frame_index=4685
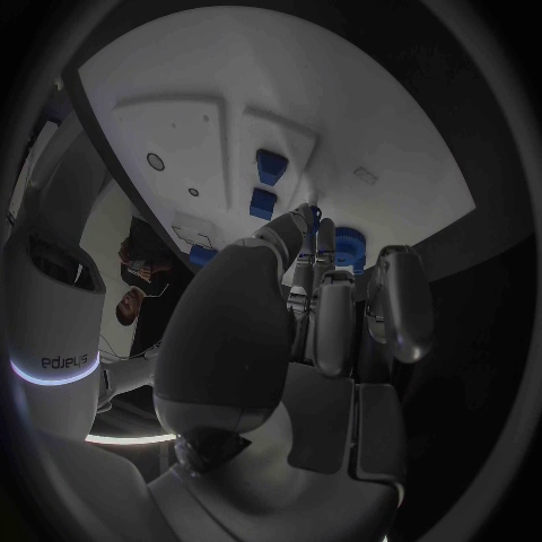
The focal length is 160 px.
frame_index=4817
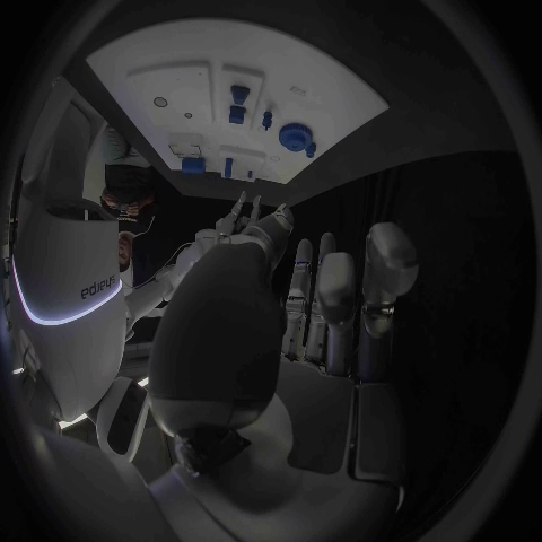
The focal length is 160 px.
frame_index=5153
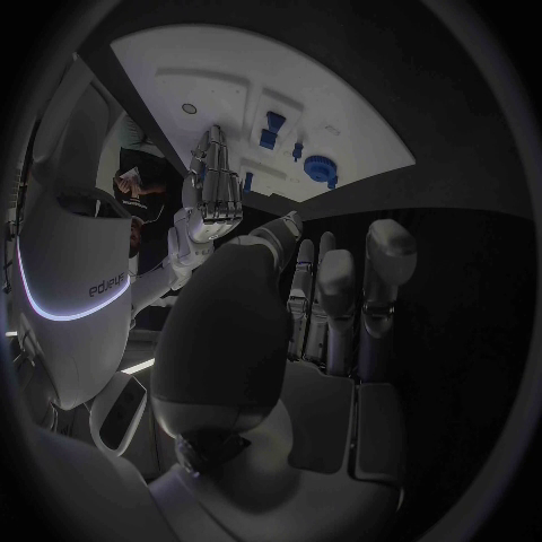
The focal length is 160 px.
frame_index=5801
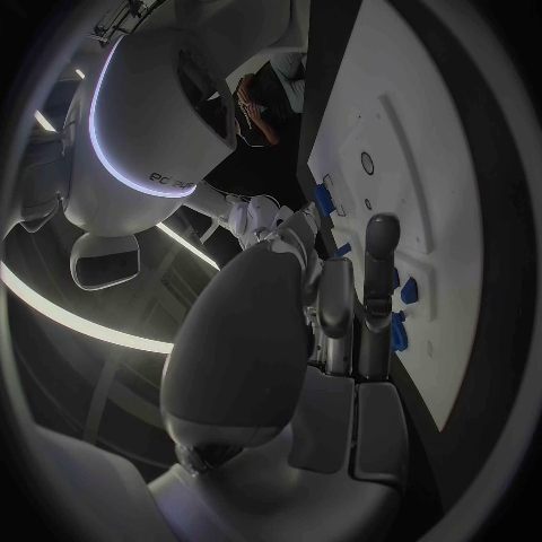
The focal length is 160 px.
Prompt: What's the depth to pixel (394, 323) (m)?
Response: 0.199 m

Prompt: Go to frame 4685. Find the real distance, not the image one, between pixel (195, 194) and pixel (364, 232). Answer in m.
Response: 0.198 m

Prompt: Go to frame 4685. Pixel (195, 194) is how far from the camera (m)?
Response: 0.153 m

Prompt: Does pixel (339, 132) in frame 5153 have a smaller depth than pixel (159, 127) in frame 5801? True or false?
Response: False

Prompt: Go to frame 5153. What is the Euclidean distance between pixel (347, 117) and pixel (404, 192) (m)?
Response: 0.183 m

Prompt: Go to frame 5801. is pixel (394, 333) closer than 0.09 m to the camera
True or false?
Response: False

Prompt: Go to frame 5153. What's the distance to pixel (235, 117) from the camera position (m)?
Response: 0.166 m

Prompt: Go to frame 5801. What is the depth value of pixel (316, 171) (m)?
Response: 0.348 m

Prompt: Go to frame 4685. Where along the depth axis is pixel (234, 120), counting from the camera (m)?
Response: 0.088 m

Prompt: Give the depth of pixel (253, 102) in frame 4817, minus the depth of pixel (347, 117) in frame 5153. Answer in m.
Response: 0.030 m

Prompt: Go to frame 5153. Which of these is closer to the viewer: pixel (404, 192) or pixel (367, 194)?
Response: Pixel (404, 192)

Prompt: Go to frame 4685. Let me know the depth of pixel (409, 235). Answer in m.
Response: 0.132 m

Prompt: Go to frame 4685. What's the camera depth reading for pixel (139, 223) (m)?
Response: 0.885 m

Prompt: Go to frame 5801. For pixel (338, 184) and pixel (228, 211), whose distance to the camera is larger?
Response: Pixel (228, 211)

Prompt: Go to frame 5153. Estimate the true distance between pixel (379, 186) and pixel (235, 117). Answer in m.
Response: 0.272 m

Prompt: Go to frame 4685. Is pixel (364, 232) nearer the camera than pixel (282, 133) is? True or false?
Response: False

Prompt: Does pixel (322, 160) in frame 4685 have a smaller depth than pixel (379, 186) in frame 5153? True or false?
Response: True

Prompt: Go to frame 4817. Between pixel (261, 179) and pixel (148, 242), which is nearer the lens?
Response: Pixel (261, 179)

